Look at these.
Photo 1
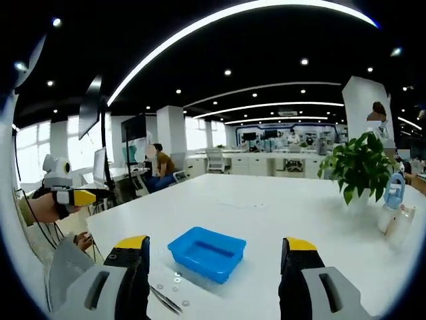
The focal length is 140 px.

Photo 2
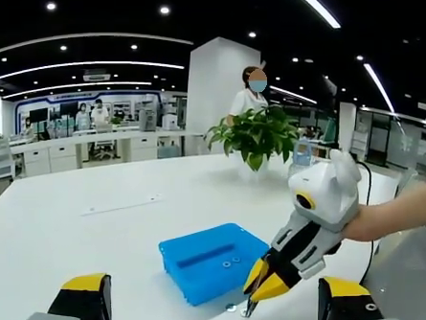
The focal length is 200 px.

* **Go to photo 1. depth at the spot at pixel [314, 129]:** 15 feet
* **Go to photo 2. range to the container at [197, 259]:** 1 foot
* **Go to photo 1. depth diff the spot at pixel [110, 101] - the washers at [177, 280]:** 7 feet
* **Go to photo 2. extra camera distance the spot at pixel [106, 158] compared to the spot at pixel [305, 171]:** 14 feet
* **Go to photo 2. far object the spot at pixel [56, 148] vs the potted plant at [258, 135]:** the spot at pixel [56, 148]
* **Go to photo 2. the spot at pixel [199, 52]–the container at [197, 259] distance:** 13 feet
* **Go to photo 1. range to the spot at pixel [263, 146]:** 17 feet
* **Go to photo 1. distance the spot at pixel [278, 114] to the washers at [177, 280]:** 20 feet
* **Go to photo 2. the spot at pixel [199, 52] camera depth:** 11 feet
